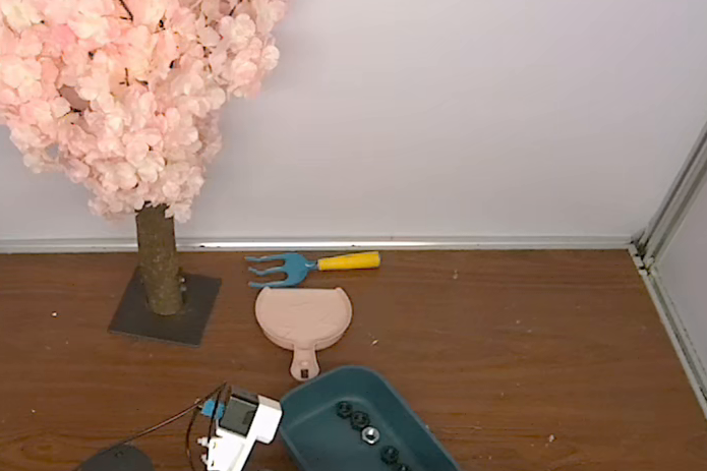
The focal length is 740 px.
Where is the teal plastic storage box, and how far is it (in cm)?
(344, 420), 101.5 cm
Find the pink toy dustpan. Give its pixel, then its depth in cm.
(303, 321), 113.3 cm
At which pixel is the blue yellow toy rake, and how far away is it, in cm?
(292, 271), 118.4 cm
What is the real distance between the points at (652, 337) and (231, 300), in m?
0.649
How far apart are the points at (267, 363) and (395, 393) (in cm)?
20.7
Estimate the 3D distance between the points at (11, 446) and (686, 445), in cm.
92.0
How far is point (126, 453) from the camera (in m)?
0.565
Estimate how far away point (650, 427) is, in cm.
101.1
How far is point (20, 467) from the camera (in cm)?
99.4
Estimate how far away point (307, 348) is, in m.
1.073
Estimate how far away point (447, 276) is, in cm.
119.3
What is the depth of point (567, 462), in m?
0.975
